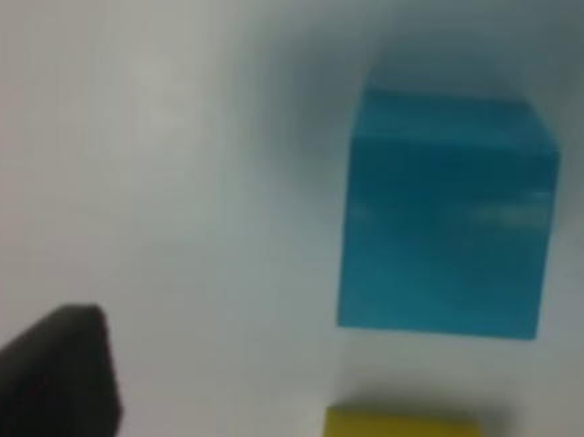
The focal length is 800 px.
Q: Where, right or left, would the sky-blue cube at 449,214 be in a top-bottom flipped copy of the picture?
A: right
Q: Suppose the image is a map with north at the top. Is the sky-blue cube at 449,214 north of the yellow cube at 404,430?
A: yes
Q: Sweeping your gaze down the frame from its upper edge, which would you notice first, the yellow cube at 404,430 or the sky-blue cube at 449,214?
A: the sky-blue cube
